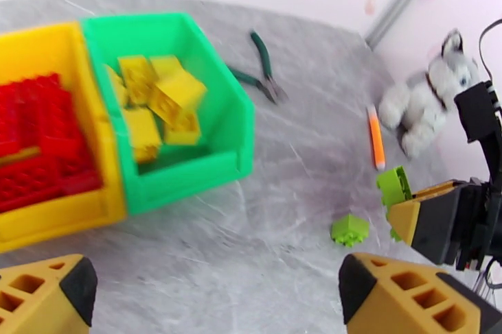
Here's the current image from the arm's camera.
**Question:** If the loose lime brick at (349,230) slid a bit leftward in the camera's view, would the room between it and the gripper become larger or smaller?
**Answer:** smaller

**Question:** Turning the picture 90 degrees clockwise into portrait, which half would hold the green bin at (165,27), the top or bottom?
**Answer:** top

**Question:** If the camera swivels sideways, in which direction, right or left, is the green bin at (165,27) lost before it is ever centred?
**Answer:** right

